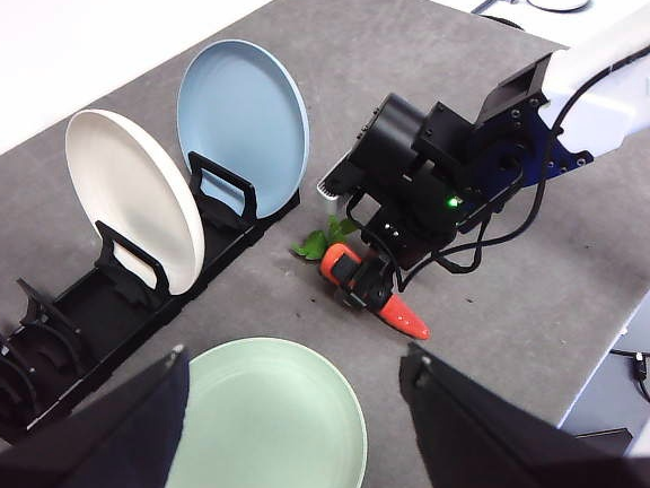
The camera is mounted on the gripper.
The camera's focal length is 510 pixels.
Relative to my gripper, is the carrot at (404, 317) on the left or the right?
Right

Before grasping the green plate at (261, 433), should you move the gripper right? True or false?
False

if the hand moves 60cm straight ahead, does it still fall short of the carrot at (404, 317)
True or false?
False

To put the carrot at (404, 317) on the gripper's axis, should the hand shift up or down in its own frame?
Down

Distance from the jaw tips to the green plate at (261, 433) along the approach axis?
Approx. 27.3cm

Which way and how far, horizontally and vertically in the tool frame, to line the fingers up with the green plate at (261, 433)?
3.3cm to the left, 24.5cm down

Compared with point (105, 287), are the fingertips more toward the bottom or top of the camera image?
Bottom

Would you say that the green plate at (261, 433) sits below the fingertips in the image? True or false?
True

